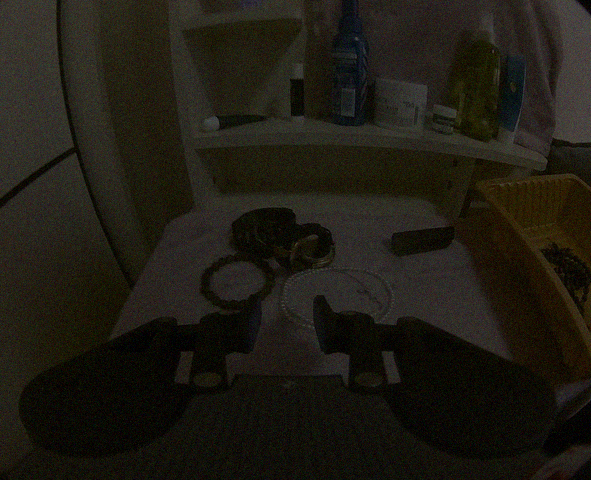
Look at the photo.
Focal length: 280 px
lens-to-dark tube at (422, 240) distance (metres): 0.246
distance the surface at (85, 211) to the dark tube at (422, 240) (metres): 0.457
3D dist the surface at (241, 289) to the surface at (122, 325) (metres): 0.105
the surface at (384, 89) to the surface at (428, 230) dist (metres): 0.160
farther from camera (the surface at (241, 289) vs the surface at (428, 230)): surface at (428, 230)
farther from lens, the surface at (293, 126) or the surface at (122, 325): surface at (293, 126)
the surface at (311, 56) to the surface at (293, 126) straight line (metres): 0.103
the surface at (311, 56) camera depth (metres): 0.282
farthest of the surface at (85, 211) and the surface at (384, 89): surface at (85, 211)
